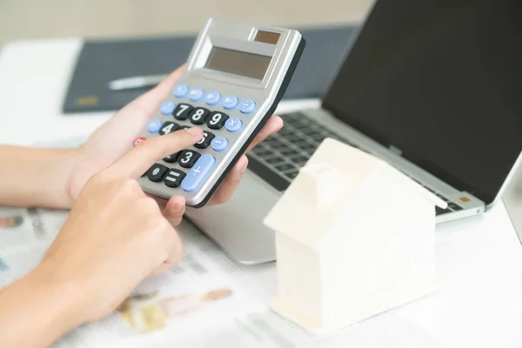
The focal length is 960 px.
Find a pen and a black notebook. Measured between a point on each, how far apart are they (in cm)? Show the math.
Pen: at (136, 82), depth ≈ 99.0 cm
Black notebook: at (175, 55), depth ≈ 107.9 cm
Gap in the image plane ≈ 5.1 cm
Depth gap = 107.9 − 99.0 = 8.9 cm
Distance = √(gap in the image plane² + depth gap²) = √(5.1² + 8.9²) = 10.3 cm
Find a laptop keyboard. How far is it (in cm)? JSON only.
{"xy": [298, 151], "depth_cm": 83.1}
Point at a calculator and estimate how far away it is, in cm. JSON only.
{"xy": [220, 103], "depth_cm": 72.3}
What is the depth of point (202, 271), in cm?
68.0
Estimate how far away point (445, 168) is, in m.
0.777
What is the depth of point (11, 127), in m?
0.927
